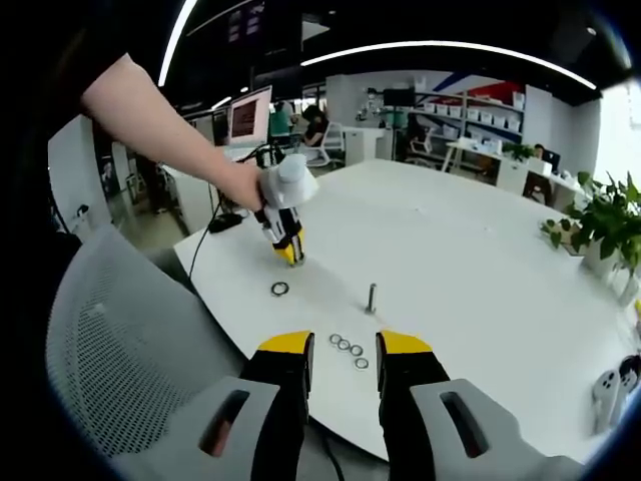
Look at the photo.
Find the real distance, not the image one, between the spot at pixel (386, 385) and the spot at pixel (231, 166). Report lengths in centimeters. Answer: 31.6
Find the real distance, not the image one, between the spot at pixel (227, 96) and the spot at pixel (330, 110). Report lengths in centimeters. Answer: 301.4
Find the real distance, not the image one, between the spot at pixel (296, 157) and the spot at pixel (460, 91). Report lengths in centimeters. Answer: 578.0
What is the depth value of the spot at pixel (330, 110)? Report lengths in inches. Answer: 215.7
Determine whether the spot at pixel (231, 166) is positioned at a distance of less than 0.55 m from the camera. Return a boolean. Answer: true
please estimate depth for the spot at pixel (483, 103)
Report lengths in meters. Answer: 3.345
